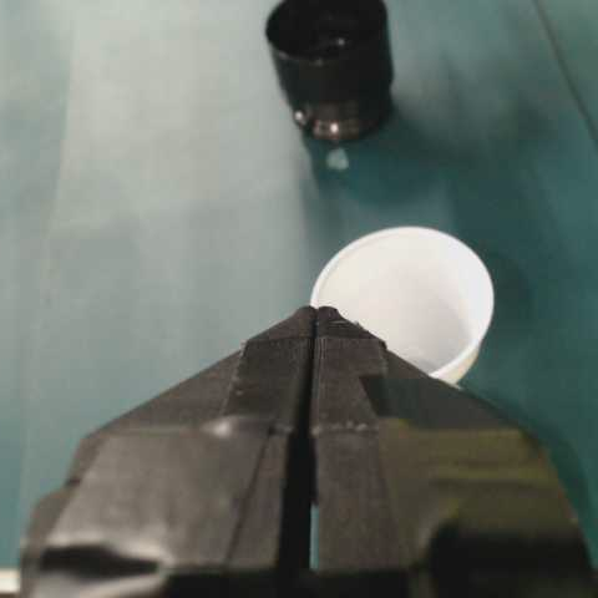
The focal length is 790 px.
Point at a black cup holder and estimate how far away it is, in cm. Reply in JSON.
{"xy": [329, 64], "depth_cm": 43.5}
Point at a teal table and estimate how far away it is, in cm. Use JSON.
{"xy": [128, 249], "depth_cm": 47.3}
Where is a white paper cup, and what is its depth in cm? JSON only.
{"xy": [408, 300], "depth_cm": 37.9}
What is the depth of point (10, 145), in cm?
55.0
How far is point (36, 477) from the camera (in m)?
0.394
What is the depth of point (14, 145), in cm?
54.9
